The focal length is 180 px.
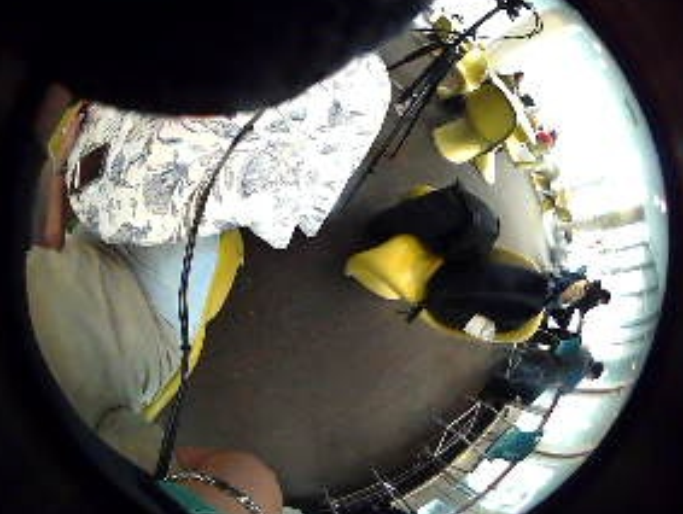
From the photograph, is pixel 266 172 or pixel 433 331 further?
pixel 433 331

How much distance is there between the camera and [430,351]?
1052 millimetres

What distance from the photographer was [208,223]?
20.1cm

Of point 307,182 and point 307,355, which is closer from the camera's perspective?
point 307,182

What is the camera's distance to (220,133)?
0.191m

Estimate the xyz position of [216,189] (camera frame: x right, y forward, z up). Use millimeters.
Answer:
(-168, 202, 88)

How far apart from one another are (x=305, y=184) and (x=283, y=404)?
1189 millimetres

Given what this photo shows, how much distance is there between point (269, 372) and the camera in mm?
878

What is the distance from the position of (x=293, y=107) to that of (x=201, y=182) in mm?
191

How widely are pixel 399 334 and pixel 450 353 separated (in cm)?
45.4

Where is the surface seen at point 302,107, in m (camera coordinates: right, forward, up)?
(-0.064, 0.242, 0.252)

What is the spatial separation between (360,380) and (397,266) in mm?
770

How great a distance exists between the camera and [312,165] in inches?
10.10

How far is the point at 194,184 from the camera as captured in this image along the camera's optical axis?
0.611 ft

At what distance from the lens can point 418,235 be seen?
0.664 meters

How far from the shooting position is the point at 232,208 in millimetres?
212

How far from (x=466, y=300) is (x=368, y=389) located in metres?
0.836

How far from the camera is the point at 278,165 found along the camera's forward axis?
233 mm

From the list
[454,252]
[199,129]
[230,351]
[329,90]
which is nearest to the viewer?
[199,129]

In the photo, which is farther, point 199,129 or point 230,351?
point 230,351

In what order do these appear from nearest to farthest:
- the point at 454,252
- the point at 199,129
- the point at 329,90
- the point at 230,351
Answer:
the point at 199,129 < the point at 329,90 < the point at 454,252 < the point at 230,351

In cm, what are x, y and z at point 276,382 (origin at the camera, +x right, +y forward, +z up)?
(-36.0, 87.7, -71.8)

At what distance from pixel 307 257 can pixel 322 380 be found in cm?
72.0
